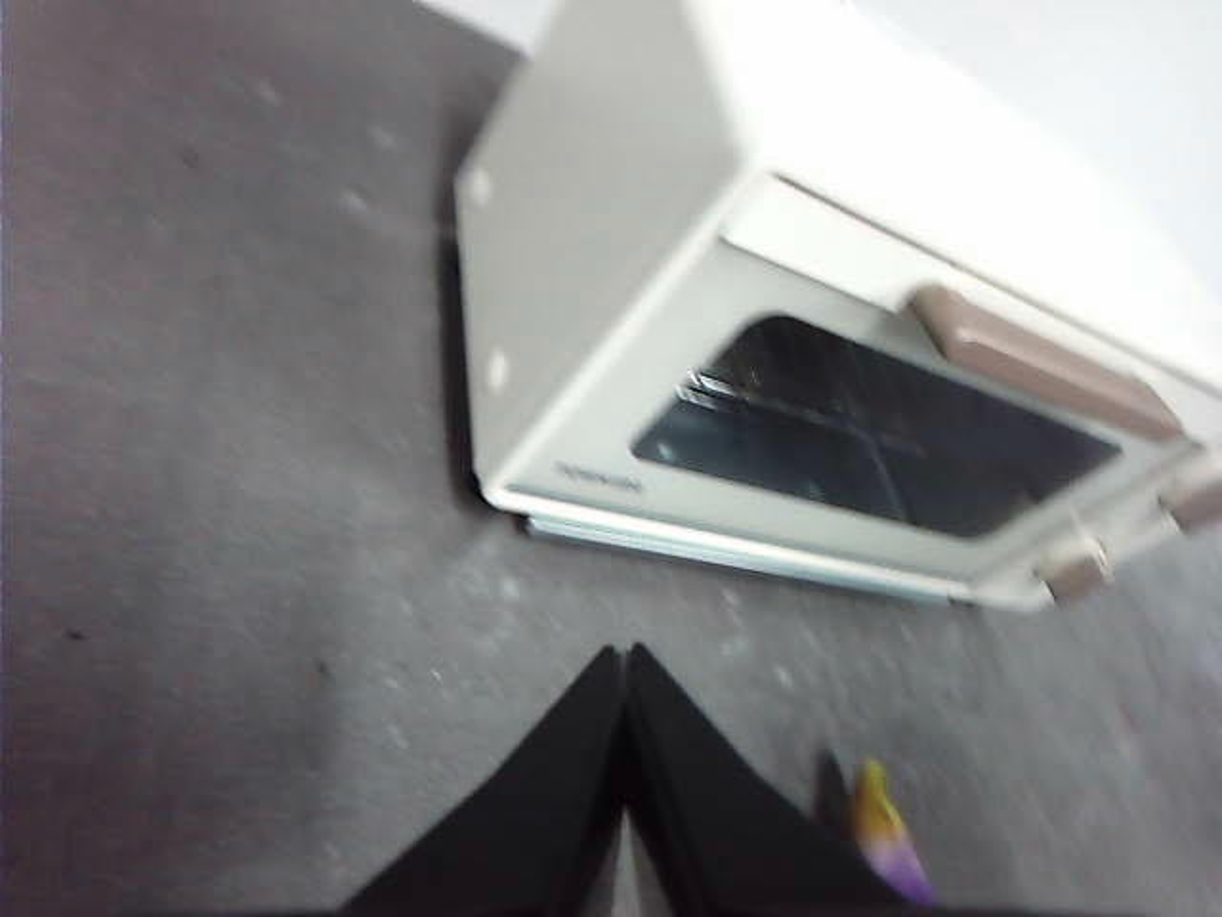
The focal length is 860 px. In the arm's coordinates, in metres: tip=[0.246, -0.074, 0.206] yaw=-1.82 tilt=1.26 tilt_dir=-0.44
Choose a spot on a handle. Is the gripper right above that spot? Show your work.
Handle: at (974, 339)
Going straight down, the gripper lands: below the image
Gap right in the image ~ 0.116 m
Gap up in the image ~ 0.155 m
Image right, in the arm's axes = (cos(yaw), sin(yaw)) = (cos(-1.82), sin(-1.82)) = (-0.247, -0.969)
Image up, in the arm's axes = (-sin(yaw), cos(yaw)) = (0.969, -0.247)
Move = gap right * image right + gap up * image up = 0.116 * (-0.247, -0.969) + 0.155 * (0.969, -0.247) = (0.122, -0.151) m
New position = tip + move = (0.246, -0.074) + (0.122, -0.151) = (0.368, -0.225) m
Length of the move = sqrt(0.122**2 + (-0.151)**2) = 0.194 m
Lined up (within 0.02 m)? 0.194 >= 0.02, so no
